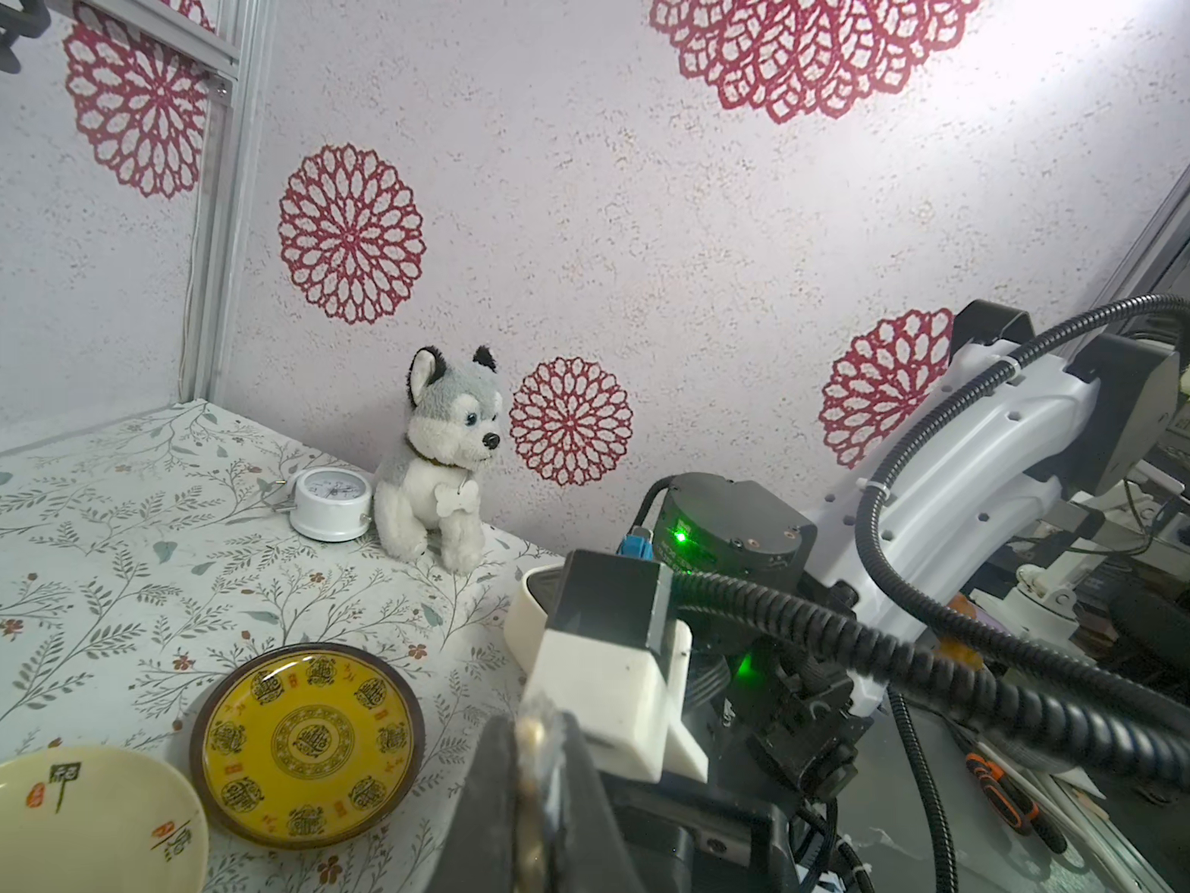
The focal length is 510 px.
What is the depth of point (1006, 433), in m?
0.266
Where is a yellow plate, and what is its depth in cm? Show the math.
Location: (307, 731)
Edge pixels: (307, 644), (307, 847)
Apparent span = 847 - 644 = 203 px
Actual span ≈ 14.2 cm
Depth = focal length · actual span / apparent span = 510 · 14.2 / 203 = 35.7 cm
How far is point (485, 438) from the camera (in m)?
0.553
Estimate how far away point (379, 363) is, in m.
0.727
